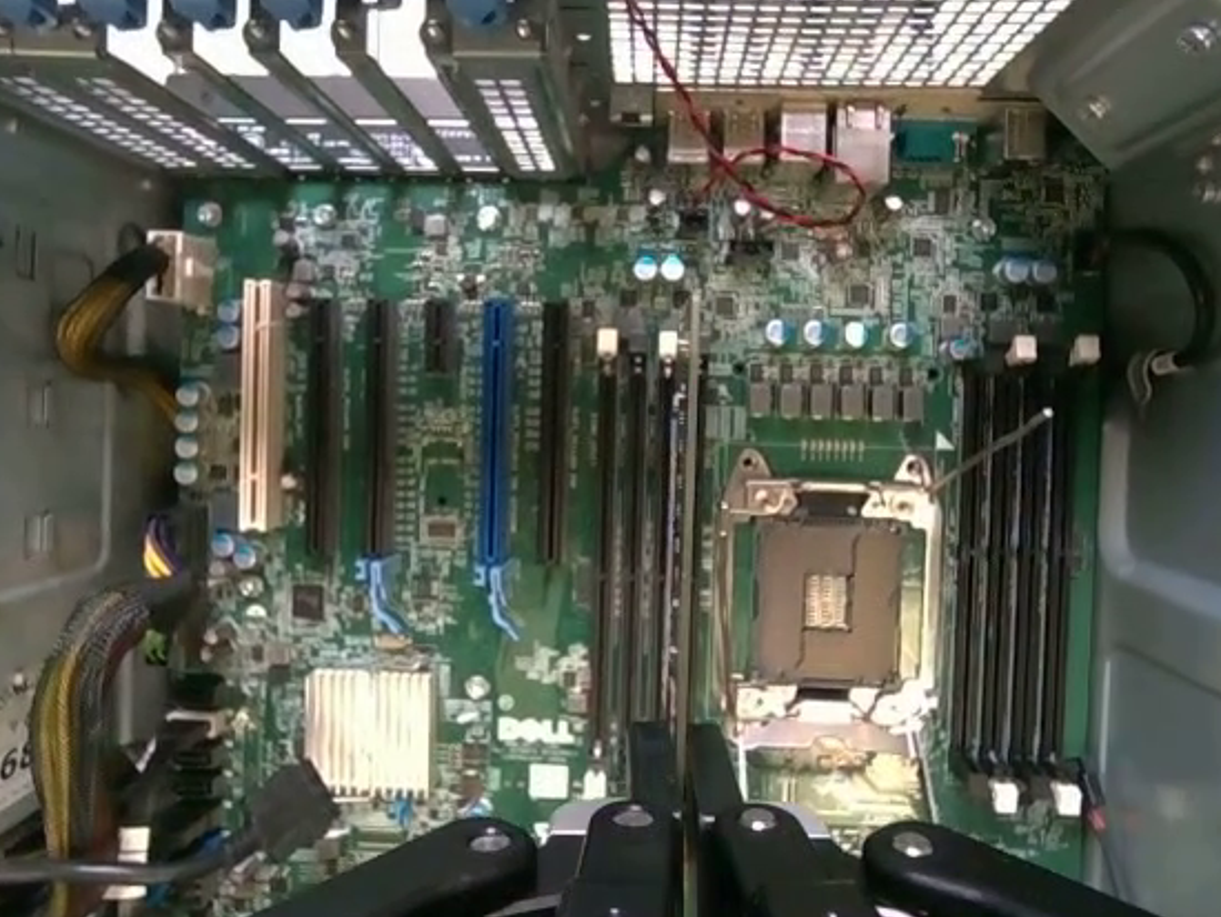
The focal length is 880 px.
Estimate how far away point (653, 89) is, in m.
0.271
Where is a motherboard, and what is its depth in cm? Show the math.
Pixel: (556, 465)
Opposite edges: (210, 542), (1095, 492)
Size in the image = √((1095 - 210)² + (542 - 492)²) = 886 px
Physical size ≈ 30.8 cm
Depth = focal length · physical size / size in the image = 880 · 30.8 / 886 = 30.6 cm
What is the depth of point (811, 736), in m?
0.298
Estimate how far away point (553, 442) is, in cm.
30.2
